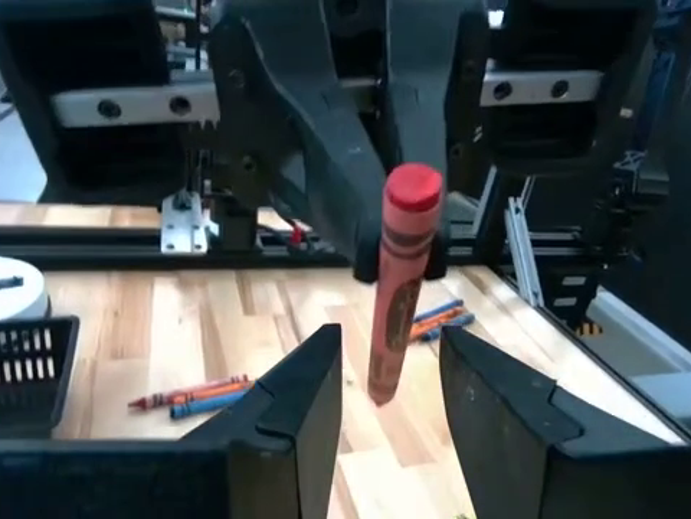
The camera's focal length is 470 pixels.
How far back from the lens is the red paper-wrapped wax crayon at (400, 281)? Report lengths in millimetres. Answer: 86mm.
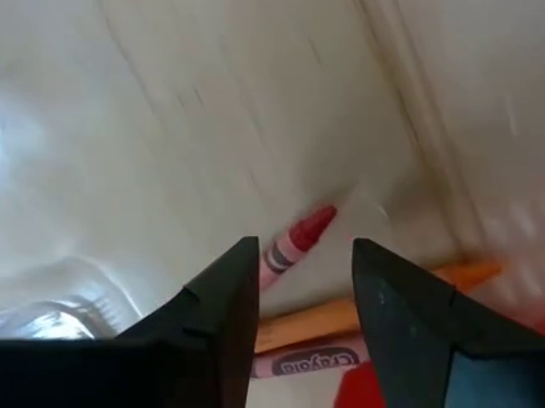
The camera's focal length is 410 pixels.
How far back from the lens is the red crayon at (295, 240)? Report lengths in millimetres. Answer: 114mm.
